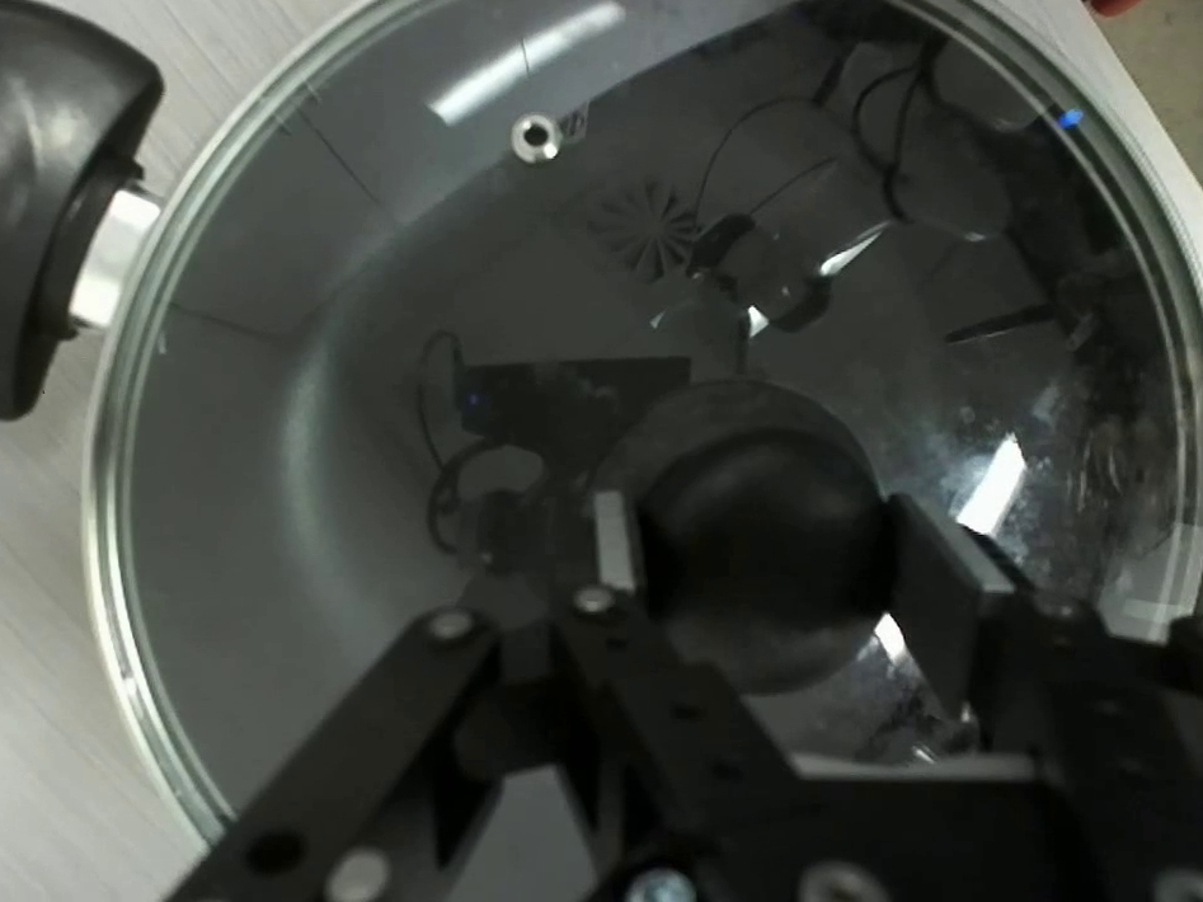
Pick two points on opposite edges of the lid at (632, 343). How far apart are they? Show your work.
True size ≈ 23.7 cm
Edges: (97, 455), (1170, 231)
Size in pixels = √((1170 - 97)² + (455 - 231)²) = 1096 px
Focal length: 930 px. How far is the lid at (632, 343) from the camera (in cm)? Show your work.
Depth = focal length × true size / size in pixels = 930 × 23.7 / 1096 = 20.1 cm
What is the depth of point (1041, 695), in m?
0.101
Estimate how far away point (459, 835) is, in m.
0.113
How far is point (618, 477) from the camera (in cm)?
17.3
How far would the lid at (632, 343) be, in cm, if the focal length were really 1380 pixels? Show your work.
Depth = focal length × true size / size in pixels = 1380 × 23.7 / 1096 = 29.8 cm
